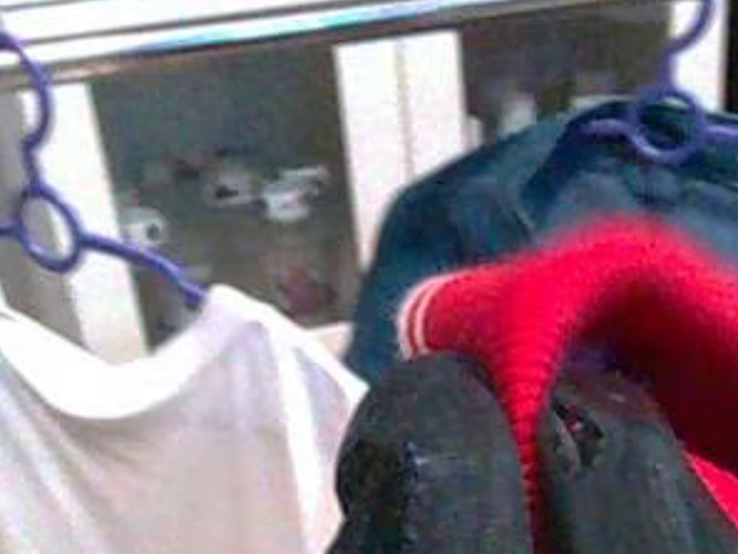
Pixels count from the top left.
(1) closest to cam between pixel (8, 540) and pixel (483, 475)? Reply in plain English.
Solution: That would be pixel (483, 475).
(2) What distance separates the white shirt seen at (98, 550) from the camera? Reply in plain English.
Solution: It's 53.4 cm away.
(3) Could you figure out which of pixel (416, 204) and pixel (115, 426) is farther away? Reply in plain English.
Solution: That would be pixel (416, 204).
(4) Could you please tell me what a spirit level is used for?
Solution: It is used to check whether a surface is perfectly horizontal or vertical.
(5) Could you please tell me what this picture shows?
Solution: It shows a dark gripper at a piece of red ribbed fabric, with clothes on hangers behind it.
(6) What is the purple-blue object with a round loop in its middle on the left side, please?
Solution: A clothes hanger
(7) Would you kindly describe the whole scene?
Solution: Two dark gripper fingers are at the lower right, with red ribbed fabric that has a pale striped edge between and above them. A white garment hangs on the left and a dark blue one hangs behind the red fabric, both on purple-blue hangers. In the blurry background there are white frames around darker panels, with some small pale items visible.
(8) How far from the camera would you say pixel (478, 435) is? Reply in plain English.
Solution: The depth is 7.3 cm.
